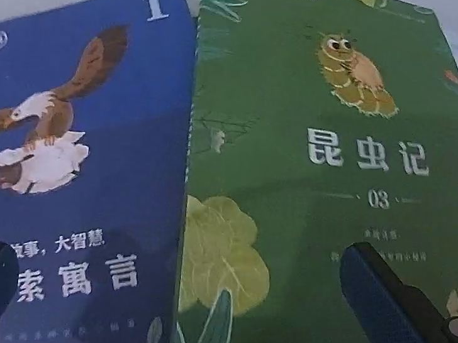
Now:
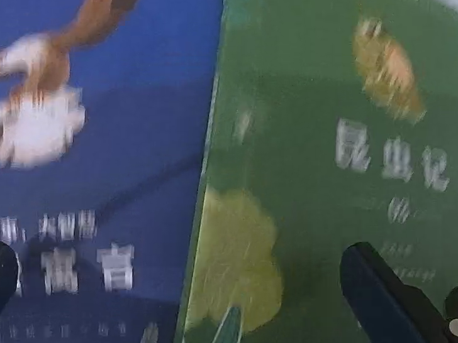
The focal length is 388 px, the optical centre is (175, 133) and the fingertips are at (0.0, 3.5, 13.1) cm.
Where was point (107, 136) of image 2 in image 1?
[108, 164]
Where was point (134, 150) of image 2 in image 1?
[131, 174]
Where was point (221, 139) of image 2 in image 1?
[199, 155]
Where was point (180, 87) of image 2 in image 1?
[166, 117]
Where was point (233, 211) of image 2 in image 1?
[215, 213]
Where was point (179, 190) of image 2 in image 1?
[172, 203]
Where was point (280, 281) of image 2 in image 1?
[265, 268]
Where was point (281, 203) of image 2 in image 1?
[261, 202]
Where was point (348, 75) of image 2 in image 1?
[317, 85]
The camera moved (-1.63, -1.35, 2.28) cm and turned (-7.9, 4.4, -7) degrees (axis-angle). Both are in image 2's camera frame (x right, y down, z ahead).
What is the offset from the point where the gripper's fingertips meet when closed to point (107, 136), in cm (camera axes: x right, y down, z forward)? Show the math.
In image 1: (108, 164)
Lens distortion: small
Without the rotation = (108, 164) rotated by (7.9, -4.4, 7) degrees = (77, 100)
Parallax in y = 100 - 136 = -36 px
Pixels from centre = 100 - 133 = -33 px
Depth = (focal length * move down - pixels from centre * move ahead) / parallax = (388 * (-1.35) - (-33) * 2.28) / (-36) = (-523.8 - (-75.24)) / (-36) = -448.56 / (-36) = 12.5 cm
Right of the camera = (x - centre x) * depth / focal length = (107 - 175) * 12.5 / 388 = -2.2 cm
Down from the camera = (y - centre y) * depth / focal length = (136 - 133) * 12.5 / 388 = 0.1 cm
Offset = (right, down, depth) - fingertips = (-2.2, 0.1, 12.5) - (0.0, 3.5, 13.1) = (-2.2, -3.4, -0.6) cm
Would the fingertips close on that exact spot? no
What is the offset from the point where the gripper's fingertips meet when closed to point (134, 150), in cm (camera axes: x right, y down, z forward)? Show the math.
In image 1: (131, 174)
Lens distortion: small
Without the rotation = (131, 174) rotated by (7.9, -4.4, 7) degrees = (99, 113)
Parallax in y = 113 - 150 = -37 px
Pixels from centre = 113 - 133 = -20 px
Depth = (focal length * move down - pixels from centre * move ahead) / parallax = (388 * (-1.35) - (-20) * 2.28) / (-37) = (-523.8 - (-45.6)) / (-37) = -478.2 / (-37) = 12.9 cm
Right of the camera = (x - centre x) * depth / focal length = (134 - 175) * 12.9 / 388 = -1.4 cm
Down from the camera = (y - centre y) * depth / focal length = (150 - 133) * 12.9 / 388 = 0.6 cm
Offset = (right, down, depth) - fingertips = (-1.4, 0.6, 12.9) - (0.0, 3.5, 13.1) = (-1.4, -2.9, -0.2) cm
Would the fingertips close on that exact spot? no
